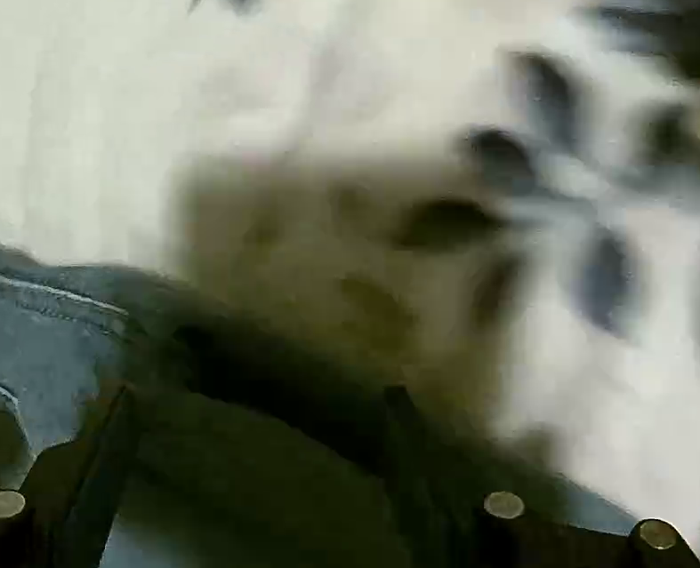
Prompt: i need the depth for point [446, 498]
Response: Point [446, 498] has a depth from the camera of 3.3 inches.

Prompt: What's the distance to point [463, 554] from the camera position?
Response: The camera is separated from point [463, 554] by 2.9 inches.

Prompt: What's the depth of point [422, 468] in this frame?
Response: From the lens, point [422, 468] is about 3.6 inches away.

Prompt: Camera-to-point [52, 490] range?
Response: Point [52, 490] is at a depth of 2.9 inches.

